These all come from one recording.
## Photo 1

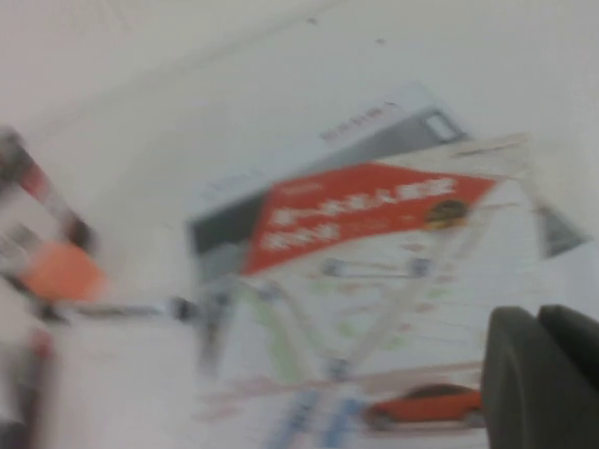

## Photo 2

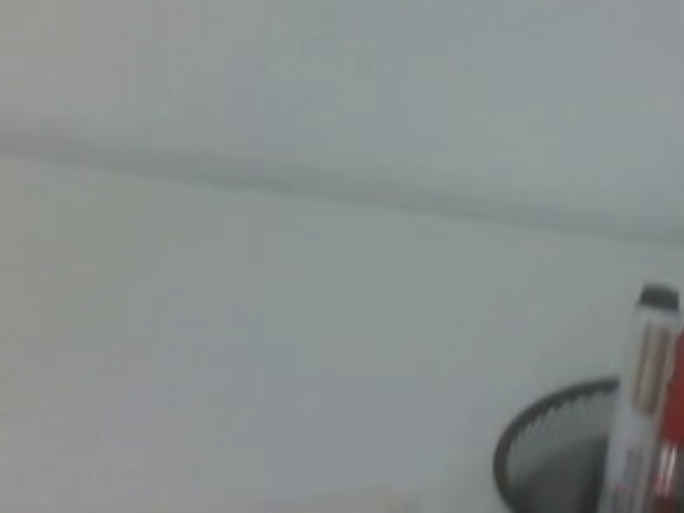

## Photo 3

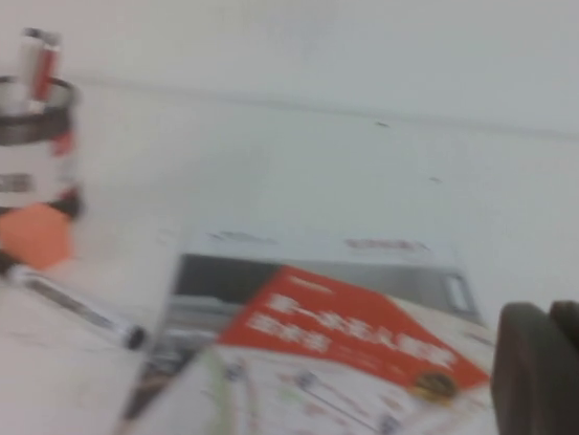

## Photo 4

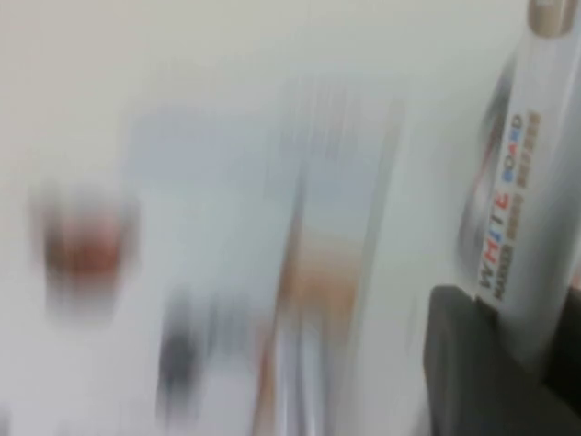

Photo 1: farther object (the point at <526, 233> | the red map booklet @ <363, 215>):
the red map booklet @ <363, 215>
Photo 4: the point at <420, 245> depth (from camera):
405 millimeters
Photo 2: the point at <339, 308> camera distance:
816 millimeters
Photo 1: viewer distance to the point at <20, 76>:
795 millimeters
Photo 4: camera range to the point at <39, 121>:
513 millimeters
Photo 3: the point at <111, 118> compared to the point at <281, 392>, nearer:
the point at <281, 392>
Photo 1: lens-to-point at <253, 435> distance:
309 millimeters
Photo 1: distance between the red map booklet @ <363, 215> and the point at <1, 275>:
317 millimeters
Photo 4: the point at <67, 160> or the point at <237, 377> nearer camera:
the point at <237, 377>
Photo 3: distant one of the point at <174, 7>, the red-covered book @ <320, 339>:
the point at <174, 7>
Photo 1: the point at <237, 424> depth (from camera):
320 millimeters
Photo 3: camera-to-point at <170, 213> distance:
542 millimeters
